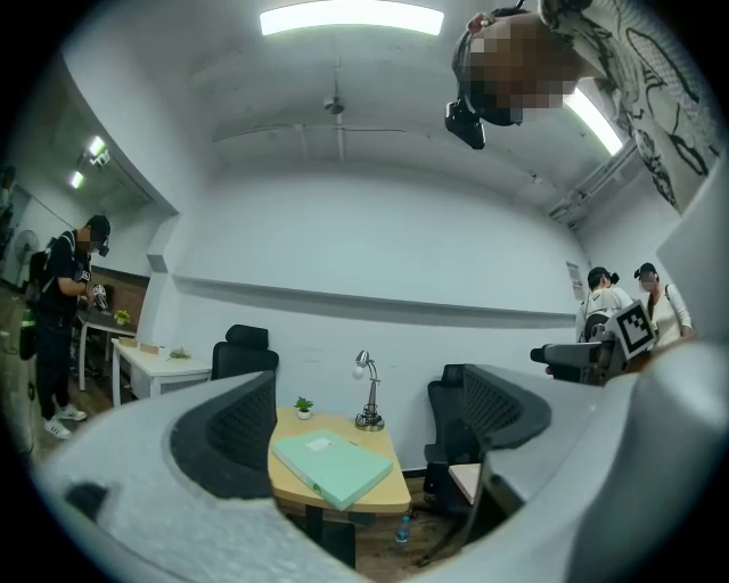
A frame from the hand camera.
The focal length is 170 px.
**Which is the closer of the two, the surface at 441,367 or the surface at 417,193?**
the surface at 441,367

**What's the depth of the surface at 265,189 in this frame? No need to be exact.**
1.5 m

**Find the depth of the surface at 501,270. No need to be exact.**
1.4 m

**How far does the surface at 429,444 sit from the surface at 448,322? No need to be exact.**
1.0 m

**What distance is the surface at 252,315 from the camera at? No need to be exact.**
1.3 m

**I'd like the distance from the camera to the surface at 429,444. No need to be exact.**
1.0 m

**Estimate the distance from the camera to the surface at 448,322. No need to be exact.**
1.4 m

